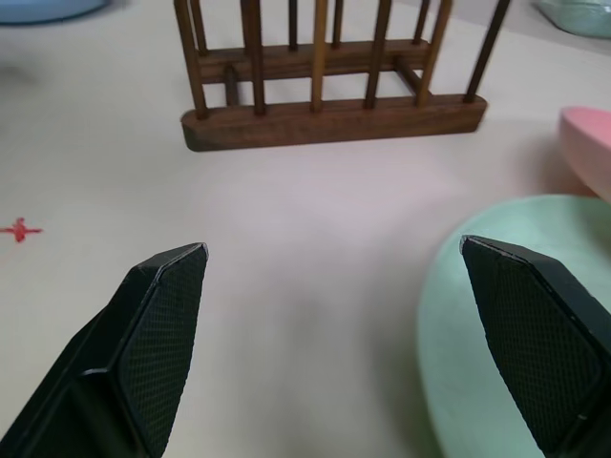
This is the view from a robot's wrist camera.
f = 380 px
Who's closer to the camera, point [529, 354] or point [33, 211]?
point [529, 354]
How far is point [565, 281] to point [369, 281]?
12 centimetres
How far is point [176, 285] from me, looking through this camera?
8 centimetres
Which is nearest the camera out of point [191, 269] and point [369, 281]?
point [191, 269]
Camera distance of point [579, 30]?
42 centimetres
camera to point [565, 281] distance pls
7 centimetres
